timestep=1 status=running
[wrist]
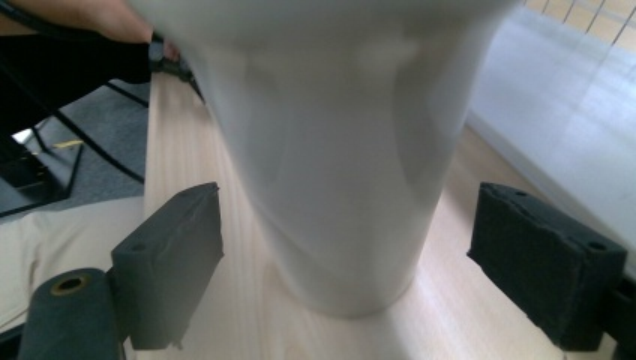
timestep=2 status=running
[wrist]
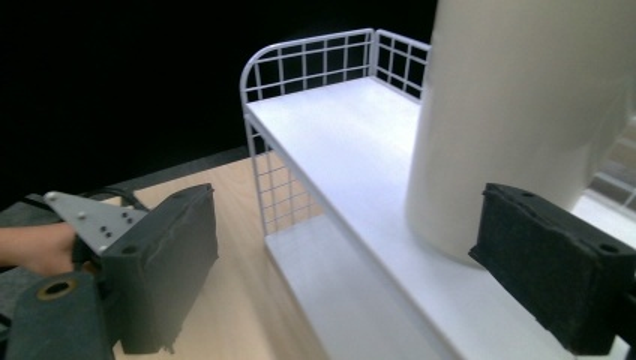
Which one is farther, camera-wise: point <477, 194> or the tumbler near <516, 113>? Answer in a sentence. Ranking point <477, 194> and the tumbler near <516, 113> by depth, the farther comes out as point <477, 194>.
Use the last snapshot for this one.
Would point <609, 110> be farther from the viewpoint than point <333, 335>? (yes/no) No
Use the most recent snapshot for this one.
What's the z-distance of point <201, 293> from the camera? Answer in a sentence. The image puts point <201, 293> at a depth of 387 millimetres.
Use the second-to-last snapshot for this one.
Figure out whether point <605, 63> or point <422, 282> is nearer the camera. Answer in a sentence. Looking at point <422, 282> and point <605, 63>, the camera sits closer to point <422, 282>.
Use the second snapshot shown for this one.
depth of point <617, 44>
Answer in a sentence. Point <617, 44> sits 104 millimetres from the camera.
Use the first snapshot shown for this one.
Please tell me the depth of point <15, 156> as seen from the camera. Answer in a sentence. The image puts point <15, 156> at a depth of 1123 millimetres.
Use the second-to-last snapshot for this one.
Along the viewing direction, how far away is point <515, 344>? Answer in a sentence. The depth of point <515, 344> is 145 millimetres.
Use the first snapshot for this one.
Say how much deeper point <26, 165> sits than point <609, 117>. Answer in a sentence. Point <26, 165> is farther from the camera than point <609, 117> by 938 millimetres.
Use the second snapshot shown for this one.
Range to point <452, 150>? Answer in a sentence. Point <452, 150> lies at roughly 142 millimetres from the camera.
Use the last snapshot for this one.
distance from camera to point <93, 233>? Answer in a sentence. The distance from the camera to point <93, 233> comes out to 288 millimetres.
